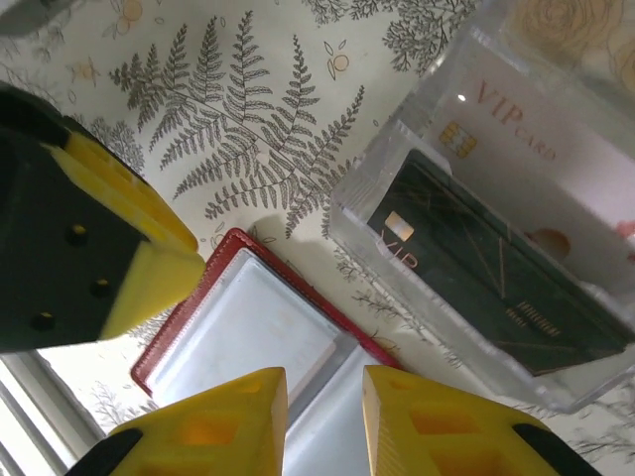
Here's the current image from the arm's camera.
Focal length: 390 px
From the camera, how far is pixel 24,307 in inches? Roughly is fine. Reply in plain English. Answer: Estimated at 4 inches.
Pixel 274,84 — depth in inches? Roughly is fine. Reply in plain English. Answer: It's about 7 inches away.
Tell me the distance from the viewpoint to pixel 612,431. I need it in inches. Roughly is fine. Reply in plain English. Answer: 6 inches, roughly.
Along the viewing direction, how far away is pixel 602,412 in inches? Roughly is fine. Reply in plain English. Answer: Somewhere near 6 inches.
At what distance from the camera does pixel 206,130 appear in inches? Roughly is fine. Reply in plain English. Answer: Approximately 8 inches.
